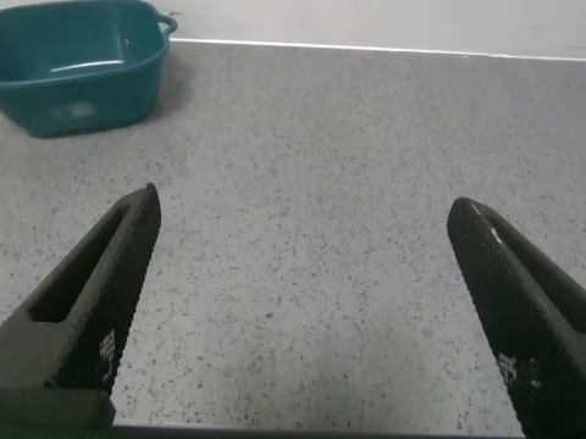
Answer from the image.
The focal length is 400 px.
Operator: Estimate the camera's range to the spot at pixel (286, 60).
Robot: Estimated at 594 millimeters.
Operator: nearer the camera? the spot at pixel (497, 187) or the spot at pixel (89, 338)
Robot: The spot at pixel (89, 338) is nearer.
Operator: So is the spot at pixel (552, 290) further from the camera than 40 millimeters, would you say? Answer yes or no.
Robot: Yes
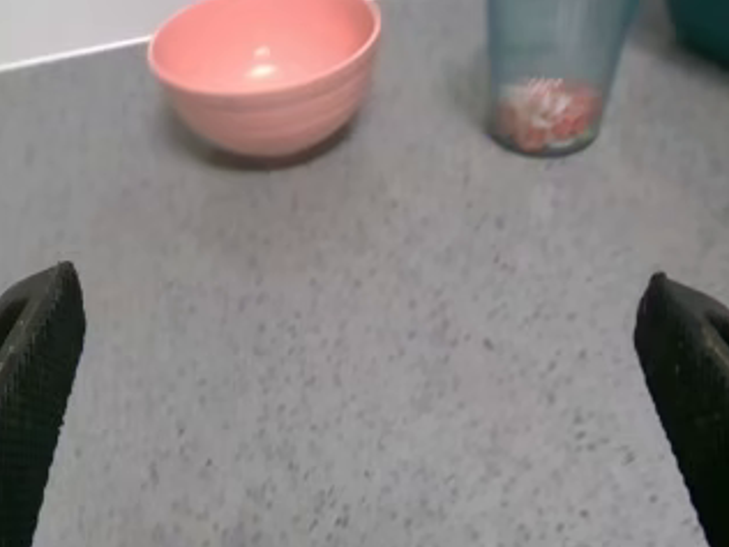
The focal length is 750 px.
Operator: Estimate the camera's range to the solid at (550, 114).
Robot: Estimated at 457 millimeters.
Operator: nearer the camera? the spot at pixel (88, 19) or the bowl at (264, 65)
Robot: The bowl at (264, 65) is nearer.
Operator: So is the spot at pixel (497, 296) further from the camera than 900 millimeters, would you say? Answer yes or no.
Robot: No
